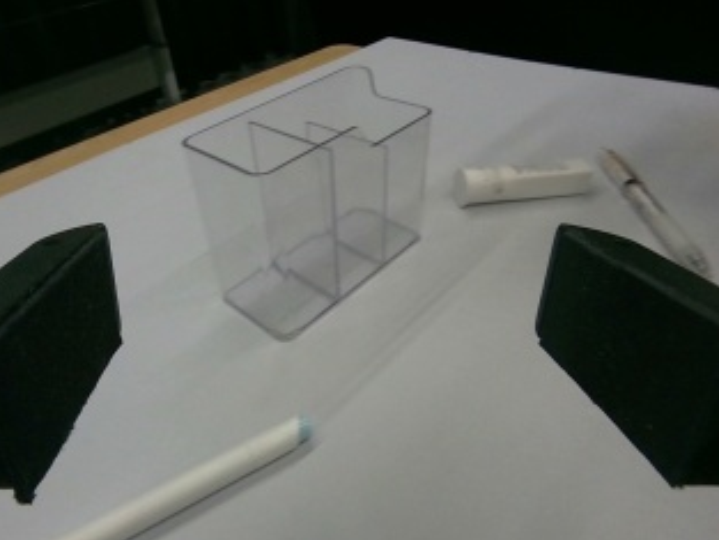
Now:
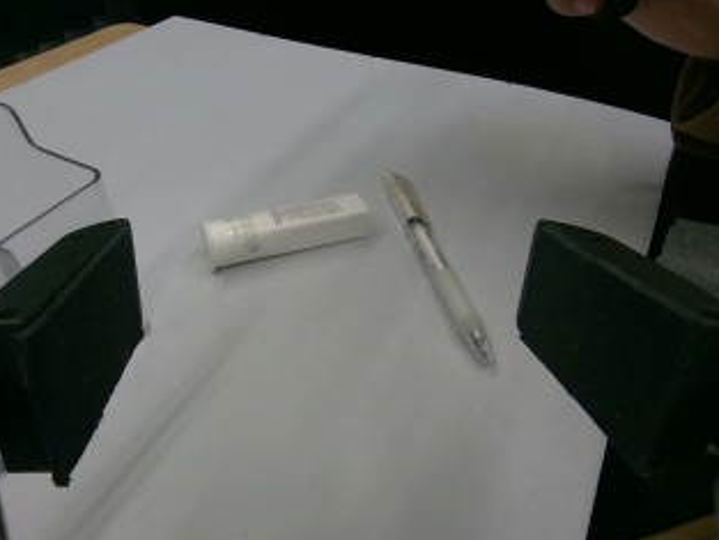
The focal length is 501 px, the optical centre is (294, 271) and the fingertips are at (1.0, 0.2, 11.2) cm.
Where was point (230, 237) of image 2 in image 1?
[482, 180]
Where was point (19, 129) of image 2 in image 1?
[370, 84]
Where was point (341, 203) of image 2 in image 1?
[568, 164]
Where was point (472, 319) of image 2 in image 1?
[689, 247]
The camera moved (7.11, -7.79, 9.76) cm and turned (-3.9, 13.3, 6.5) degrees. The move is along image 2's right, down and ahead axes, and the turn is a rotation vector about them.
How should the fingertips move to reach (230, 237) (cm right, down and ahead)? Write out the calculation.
Match in image 1: (482, 180)
Lens distortion: small
With the camera's turn undone = (482, 180) rotated by (3.9, -13.3, -6.5) degrees = (347, 137)
Disparity in x = 347 - 230 = 117 px
Pixels from centre = 347 - 294 = 53 px
Depth = (focal length * move right - pixels from centre * move ahead) / disparity = (501 * 7.11 - 53 * 9.76) / 117 = (3562.11 - 517.28) / 117 = 3044.83 / 117 = 26.0 cm
Right of the camera = (x - centre x) * depth / focal length = (230 - 294) * 26.0 / 501 = -3.3 cm
Down from the camera = (y - centre y) * depth / focal length = (237 - 271) * 26.0 / 501 = -1.8 cm
Offset = (right, down, depth) - fingertips = (-3.3, -1.8, 26.0) - (1.0, 0.2, 11.2) = (-4.3, -2.0, 14.8) cm
Between the fingers? no
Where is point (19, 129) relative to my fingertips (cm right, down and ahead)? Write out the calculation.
Match in image 1: (370, 84)
Lens distortion: small
With the camera's turn undone = (370, 84) rotated by (3.9, -13.3, -6.5) degrees = (230, 44)
Disparity in x = 230 - 19 = 211 px
Pixels from centre = 230 - 294 = -64 px
Depth = (focal length * move right - pixels from centre * move ahead) / disparity = (501 * 7.11 - (-64) * 9.76) / 211 = (3562.11 - (-624.64)) / 211 = 4186.75 / 211 = 19.8 cm
Right of the camera: about -11.0 cm
Down from the camera: about -5.7 cm
Offset = (right, down, depth) - fingertips = (-11.0, -5.7, 19.8) - (1.0, 0.2, 11.2) = (-12.0, -5.9, 8.6) cm
Between the fingers? no
